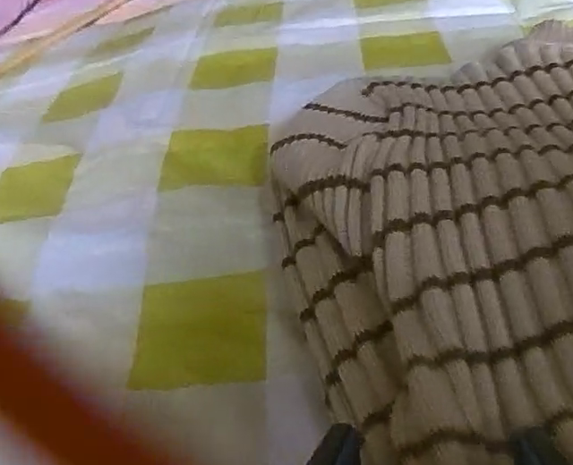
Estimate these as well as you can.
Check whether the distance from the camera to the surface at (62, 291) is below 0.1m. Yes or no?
no
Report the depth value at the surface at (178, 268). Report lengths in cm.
29.1
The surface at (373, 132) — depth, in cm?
26.1
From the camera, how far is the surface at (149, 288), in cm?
28.6
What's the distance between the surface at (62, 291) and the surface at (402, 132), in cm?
16.6
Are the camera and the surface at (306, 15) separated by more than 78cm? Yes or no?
no
